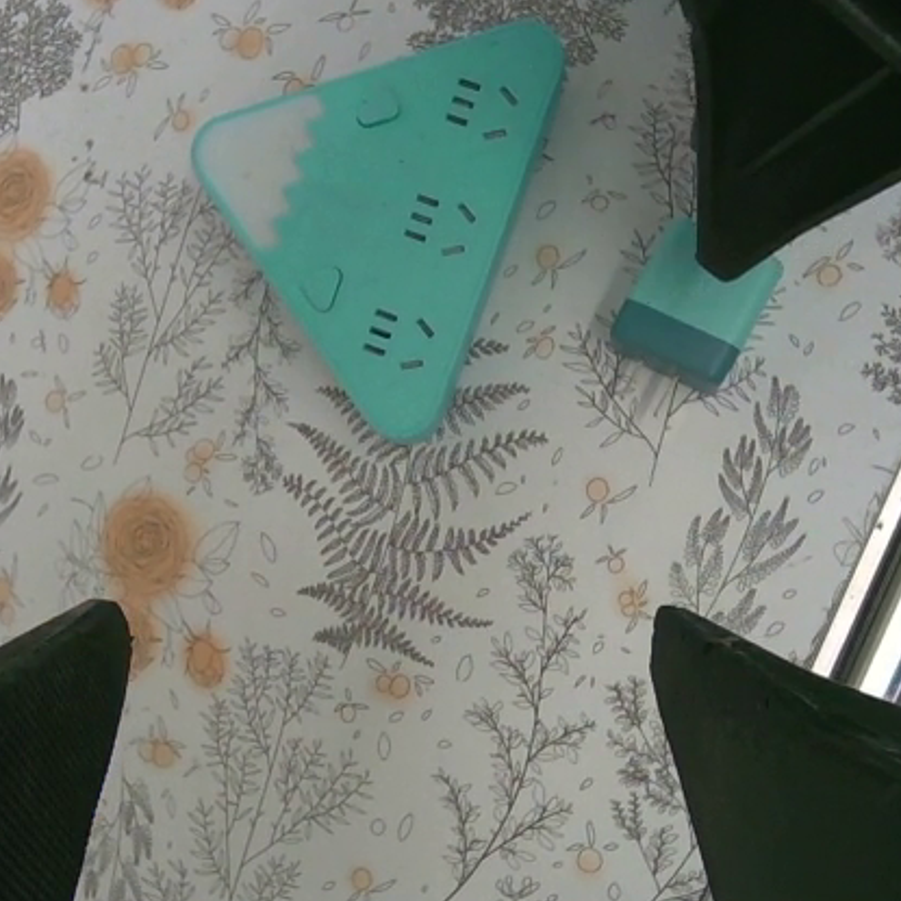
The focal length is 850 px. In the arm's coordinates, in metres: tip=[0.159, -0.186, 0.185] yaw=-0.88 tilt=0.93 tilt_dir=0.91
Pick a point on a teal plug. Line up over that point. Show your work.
Teal plug: pixel (687, 322)
Going straight down, the gripper lands at: (525, 579)
Error right in the picture ≈ 0.057 m
Error up in the picture ≈ 0.086 m
Picture right, in the arm's axes = (cos(yaw), sin(yaw)) = (cos(-0.88), sin(-0.88)) = (0.637, -0.771)
Picture up, in the arm's axes = (-sin(yaw), cos(yaw)) = (0.771, 0.637)
Move = error right × picture right + error up × picture up = 0.057 × (0.637, -0.771) + 0.086 × (0.771, 0.637) = (0.103, 0.011) m
Goal = tip + move = (0.159, -0.186) + (0.103, 0.011) = (0.262, -0.175) m
Length of the move = √(0.103² + 0.011²) = 0.104 m
Lined up already (within 0.02 m)? 0.104 ≥ 0.02, so no
